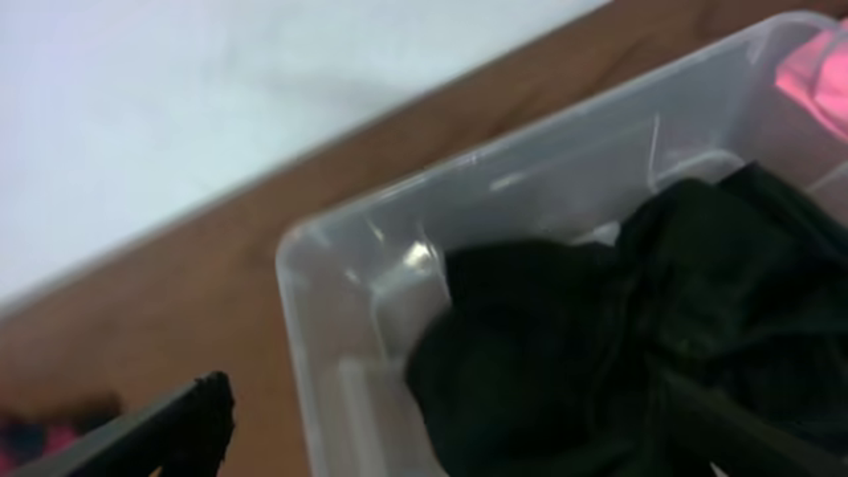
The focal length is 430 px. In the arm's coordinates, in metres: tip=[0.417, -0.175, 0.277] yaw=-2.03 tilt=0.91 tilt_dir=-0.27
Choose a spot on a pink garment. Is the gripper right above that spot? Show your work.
Pink garment: pixel (811, 81)
Where the gripper would land: (502, 422)
Error right in the image ≈ 0.216 m
Error up in the image ≈ 0.199 m
Image right, in the arm's axes = (cos(yaw), sin(yaw)) = (cos(-2.03), sin(-2.03)) = (-0.443, -0.896)
Image up, in the arm's axes = (-sin(yaw), cos(yaw)) = (0.896, -0.443)
Move = error right × image right + error up × image up = 0.216 × (-0.443, -0.896) + 0.199 × (0.896, -0.443) = (0.083, -0.282) m
New position = tip + move = (0.417, -0.175) + (0.083, -0.282) = (0.500, -0.457) m
Length of the move = √(0.083² + (-0.282)²) = 0.294 m
Lined up (within 0.02 m)? 0.294 ≥ 0.02, so no
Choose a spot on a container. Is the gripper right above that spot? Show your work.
Container: pixel (698, 118)
Where the gripper would land: (502, 422)
Error right in the image ≈ 0.168 m
Error up in the image ≈ 0.216 m
Image right, in the arm's axes = (cos(yaw), sin(yaw)) = (cos(-2.03), sin(-2.03)) = (-0.443, -0.896)
Image up, in the arm's axes = (-sin(yaw), cos(yaw)) = (0.896, -0.443)
Move = error right × image right + error up × image up = 0.168 × (-0.443, -0.896) + 0.216 × (0.896, -0.443) = (0.119, -0.246) m
New position = tip + move = (0.417, -0.175) + (0.119, -0.246) = (0.536, -0.421) m
Length of the move = √(0.119² + (-0.246)²) = 0.273 m
Lined up (within 0.02 m)? 0.273 ≥ 0.02, so no
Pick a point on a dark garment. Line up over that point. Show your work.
Dark garment: pixel (710, 302)
Where the gripper would land: (502, 422)
Error right in the image ≈ 0.142 m
Error up in the image ≈ 0.071 m
Image right, in the arm's axes = (cos(yaw), sin(yaw)) = (cos(-2.03), sin(-2.03)) = (-0.443, -0.896)
Image up, in the arm's axes = (-sin(yaw), cos(yaw)) = (0.896, -0.443)
Move = error right × image right + error up × image up = 0.142 × (-0.443, -0.896) + 0.071 × (0.896, -0.443) = (0.001, -0.159) m
New position = tip + move = (0.417, -0.175) + (0.001, -0.159) = (0.418, -0.334) m
Length of the move = √(0.001² + (-0.159)²) = 0.159 m
Lined up already (within 0.02 m)? 0.159 ≥ 0.02, so no
